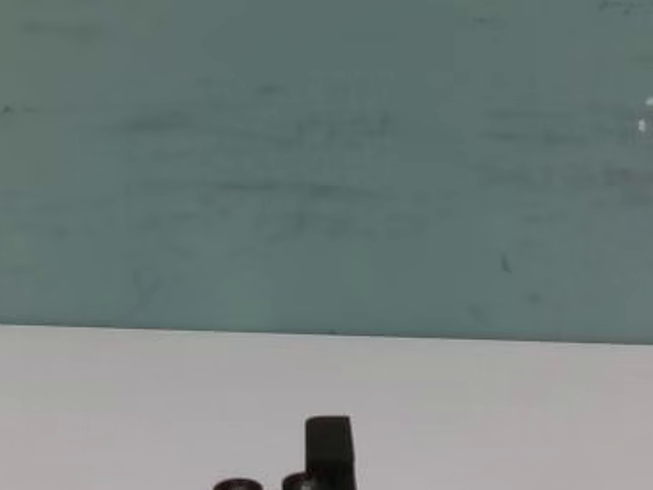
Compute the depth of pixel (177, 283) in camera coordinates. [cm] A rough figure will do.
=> Pixel (177, 283) sits about 74 cm away.
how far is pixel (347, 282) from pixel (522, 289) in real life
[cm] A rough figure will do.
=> approx 11 cm
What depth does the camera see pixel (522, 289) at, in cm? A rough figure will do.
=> Close to 66 cm.
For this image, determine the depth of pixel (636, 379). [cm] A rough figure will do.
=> I'd estimate 60 cm.
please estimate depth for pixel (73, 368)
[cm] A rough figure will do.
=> I'd say 70 cm.
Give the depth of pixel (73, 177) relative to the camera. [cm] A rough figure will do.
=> Pixel (73, 177) sits about 75 cm away.
